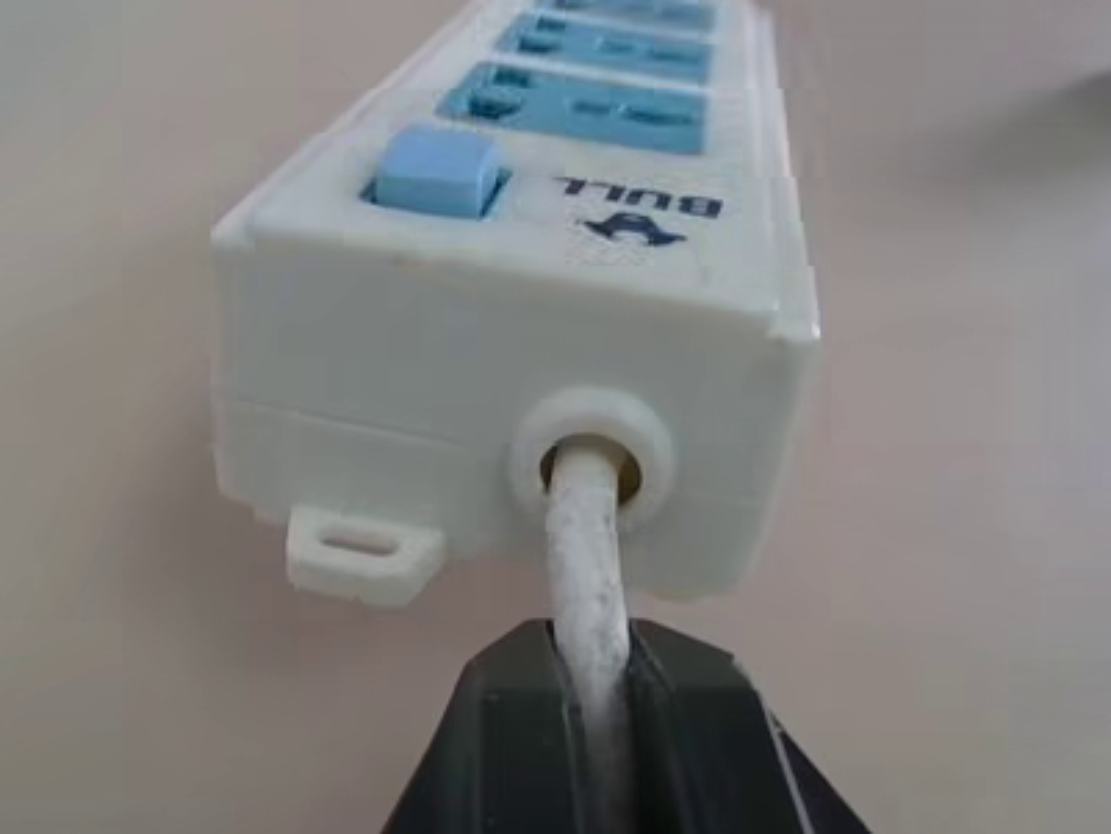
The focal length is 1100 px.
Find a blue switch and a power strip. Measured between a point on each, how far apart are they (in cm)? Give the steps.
Blue switch: pixel (441, 173), depth: about 10.8 cm
Power strip: pixel (536, 250), depth: about 10.5 cm
Gap in the image plane: about 1.3 cm
Depth gap = 10.8 - 10.5 = 0.3 cm
Straight-line distance = sqrt(gap in the image plane^2 + depth gap^2) = sqrt(1.3^2 + 0.3^2) = 1.3 cm
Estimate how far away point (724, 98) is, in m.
0.153
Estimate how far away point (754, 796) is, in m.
0.068
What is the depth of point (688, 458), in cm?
10.8
